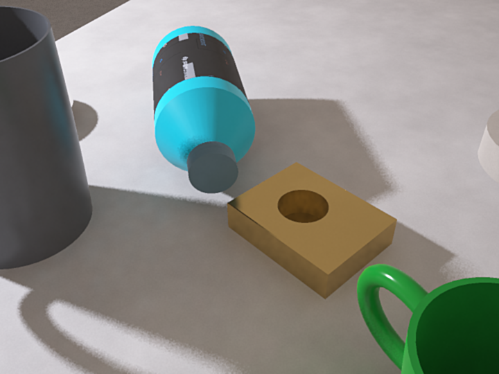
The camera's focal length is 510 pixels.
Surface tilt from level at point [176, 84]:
29 deg
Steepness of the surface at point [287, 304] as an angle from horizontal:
0 deg
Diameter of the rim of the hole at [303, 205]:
3.0 cm
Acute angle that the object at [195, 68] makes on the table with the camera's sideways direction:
81 deg
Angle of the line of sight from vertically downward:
52 deg
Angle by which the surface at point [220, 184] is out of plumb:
0 deg
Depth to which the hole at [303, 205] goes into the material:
1.9 cm
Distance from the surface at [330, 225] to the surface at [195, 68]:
14.1 cm
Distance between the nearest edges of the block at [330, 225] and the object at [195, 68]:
0.8 cm
